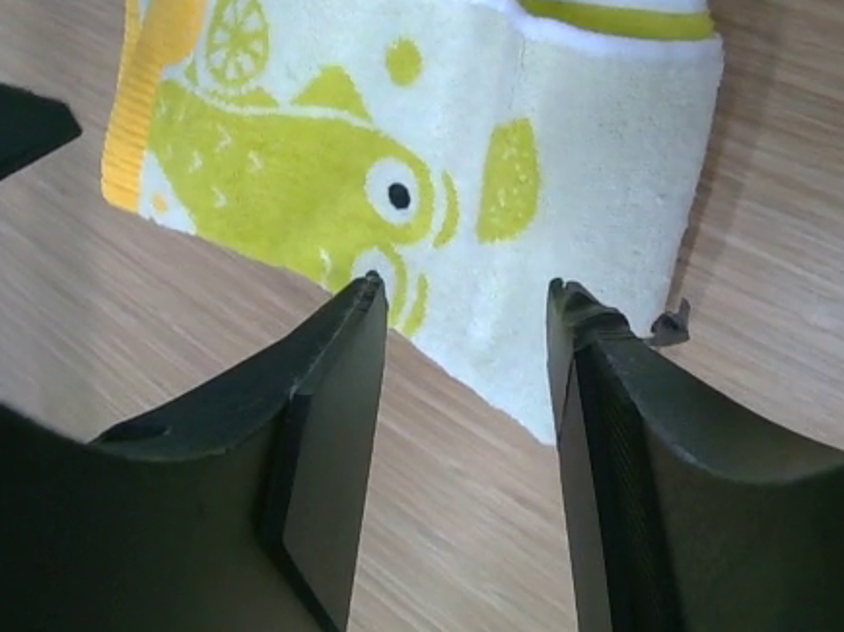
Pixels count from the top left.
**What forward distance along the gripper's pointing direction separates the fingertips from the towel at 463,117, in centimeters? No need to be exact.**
8 cm or so.

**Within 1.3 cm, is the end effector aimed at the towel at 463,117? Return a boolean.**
false

